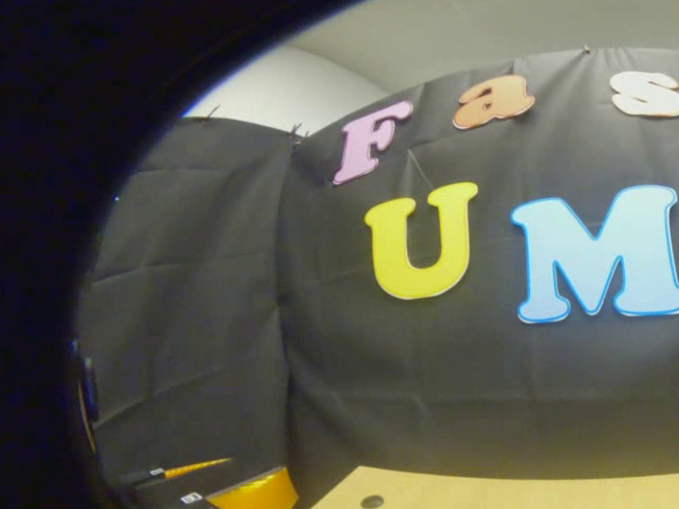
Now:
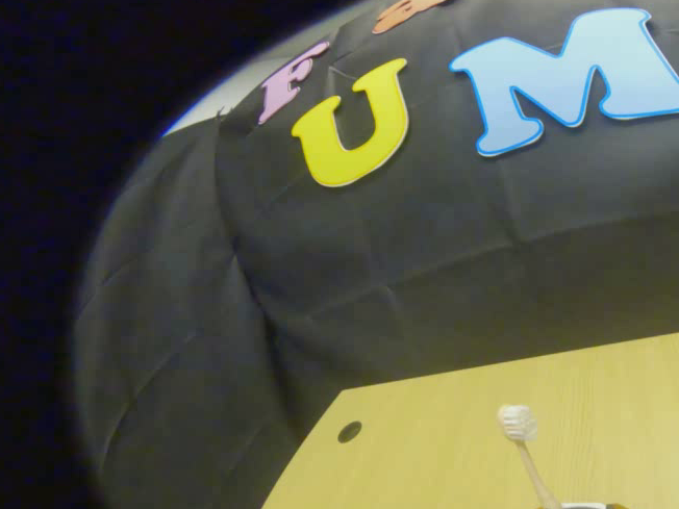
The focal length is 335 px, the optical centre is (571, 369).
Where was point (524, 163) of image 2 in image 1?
[550, 336]
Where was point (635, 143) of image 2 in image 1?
[632, 336]
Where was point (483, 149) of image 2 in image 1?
[522, 314]
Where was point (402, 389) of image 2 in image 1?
[416, 482]
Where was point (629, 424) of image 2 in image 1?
out of view
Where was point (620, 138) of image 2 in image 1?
[622, 330]
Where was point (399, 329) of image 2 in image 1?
[420, 433]
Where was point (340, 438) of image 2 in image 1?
[362, 505]
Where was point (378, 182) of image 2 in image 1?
[432, 307]
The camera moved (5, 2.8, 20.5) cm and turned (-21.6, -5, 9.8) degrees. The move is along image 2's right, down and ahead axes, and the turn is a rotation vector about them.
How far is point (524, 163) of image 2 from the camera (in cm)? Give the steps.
In image 1: (550, 336)
Lens distortion: too large to triangulate
Estimated depth ≈ 40.3 cm
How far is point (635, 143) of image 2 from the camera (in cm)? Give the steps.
In image 1: (632, 336)
Lens distortion: too large to triangulate
Estimated depth ≈ 36.0 cm
